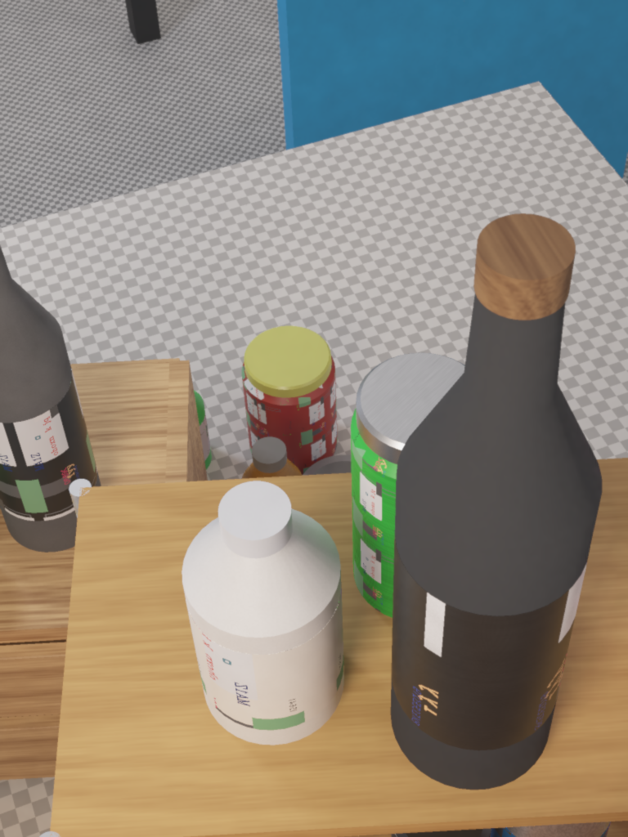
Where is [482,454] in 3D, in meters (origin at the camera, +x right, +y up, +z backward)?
(0.058, -0.012, -0.454)

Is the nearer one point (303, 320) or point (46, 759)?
point (46, 759)

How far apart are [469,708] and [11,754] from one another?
620 millimetres

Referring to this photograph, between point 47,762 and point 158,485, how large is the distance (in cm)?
44.6

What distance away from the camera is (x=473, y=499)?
46.3cm

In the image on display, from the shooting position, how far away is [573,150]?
163.6 cm

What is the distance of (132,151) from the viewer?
291.8 cm

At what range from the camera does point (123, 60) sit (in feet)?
10.304

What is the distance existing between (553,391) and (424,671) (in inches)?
6.19

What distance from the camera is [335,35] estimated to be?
7.438ft

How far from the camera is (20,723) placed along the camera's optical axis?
104.2 cm

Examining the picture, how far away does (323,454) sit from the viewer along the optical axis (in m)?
1.309

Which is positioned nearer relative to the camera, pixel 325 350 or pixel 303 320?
pixel 325 350

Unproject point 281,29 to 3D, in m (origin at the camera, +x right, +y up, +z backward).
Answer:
(-0.055, 0.658, -2.253)

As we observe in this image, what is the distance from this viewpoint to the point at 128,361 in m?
1.117

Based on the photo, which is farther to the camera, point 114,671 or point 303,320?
point 303,320

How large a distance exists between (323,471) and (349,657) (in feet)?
2.133
